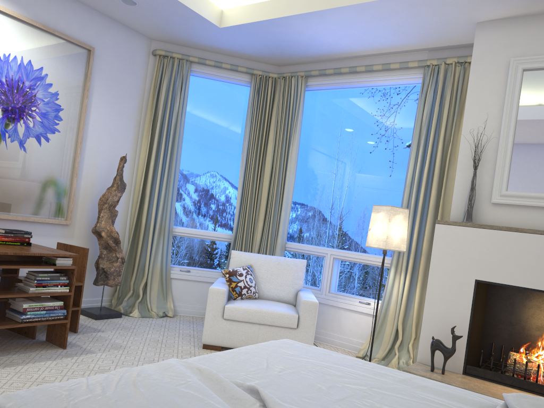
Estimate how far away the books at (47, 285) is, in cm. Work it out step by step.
Edges: (25, 284), (67, 285)
Real size ≈ 26.3 cm
Size in the image = √((67 - 25)² + (285 - 284)²) = 42 px
Focal length ≈ 470 px
Distance from the camera = focal length × real size / size in the image = 470 × 26.3 / 42 = 294.3 cm
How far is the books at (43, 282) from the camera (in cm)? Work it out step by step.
Edges: (22, 281), (67, 284)
Real size ≈ 27.9 cm
Size in the image = √((67 - 22)² + (284 - 281)²) = 45 px
Distance from the camera = focal length × real size / size in the image = 470 × 27.9 / 45 = 291.4 cm
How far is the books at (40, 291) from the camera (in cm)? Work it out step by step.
Edges: (17, 288), (69, 291)
Real size ≈ 31.6 cm
Size in the image = √((69 - 17)² + (291 - 288)²) = 52 px
Distance from the camera = focal length × real size / size in the image = 470 × 31.6 / 52 = 285.6 cm
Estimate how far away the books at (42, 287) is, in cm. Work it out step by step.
Edges: (17, 286), (69, 288)
Real size ≈ 32.1 cm
Size in the image = √((69 - 17)² + (288 - 286)²) = 52 px
Distance from the camera = focal length × real size / size in the image = 470 × 32.1 / 52 = 290.1 cm
